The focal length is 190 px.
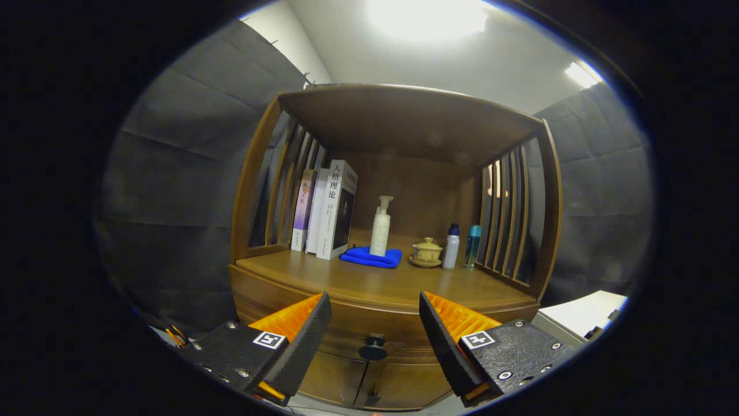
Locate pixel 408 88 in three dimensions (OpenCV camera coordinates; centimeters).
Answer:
(5.8, -24.9, 24.8)

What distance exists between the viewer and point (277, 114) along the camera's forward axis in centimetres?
29.5

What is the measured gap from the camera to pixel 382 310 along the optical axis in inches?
8.88

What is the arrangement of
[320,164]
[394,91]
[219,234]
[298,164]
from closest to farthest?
[394,91], [298,164], [320,164], [219,234]

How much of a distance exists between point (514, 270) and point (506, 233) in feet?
0.362

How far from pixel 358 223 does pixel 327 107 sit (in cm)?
40.2

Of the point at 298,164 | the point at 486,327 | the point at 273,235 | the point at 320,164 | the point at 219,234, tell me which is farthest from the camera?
the point at 219,234

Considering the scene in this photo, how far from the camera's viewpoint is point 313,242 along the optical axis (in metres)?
0.443

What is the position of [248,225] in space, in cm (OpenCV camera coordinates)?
(-23.4, 2.1, 29.6)

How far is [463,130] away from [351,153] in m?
0.380

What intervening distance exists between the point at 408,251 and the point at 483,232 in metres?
0.250

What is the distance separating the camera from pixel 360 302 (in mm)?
241

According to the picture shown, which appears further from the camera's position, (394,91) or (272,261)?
(272,261)

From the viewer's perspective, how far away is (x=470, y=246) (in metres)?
0.480

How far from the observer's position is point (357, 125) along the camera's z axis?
41.1cm

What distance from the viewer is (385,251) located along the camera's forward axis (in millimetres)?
540

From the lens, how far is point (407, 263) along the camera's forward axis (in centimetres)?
49.4

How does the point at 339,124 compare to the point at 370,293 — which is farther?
the point at 339,124

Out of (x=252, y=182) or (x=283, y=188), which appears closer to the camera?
(x=252, y=182)

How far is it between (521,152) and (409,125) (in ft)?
0.917

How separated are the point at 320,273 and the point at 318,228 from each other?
0.458ft

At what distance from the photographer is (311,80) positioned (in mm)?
1153

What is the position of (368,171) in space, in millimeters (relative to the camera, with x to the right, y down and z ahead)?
(-19, -164, 604)
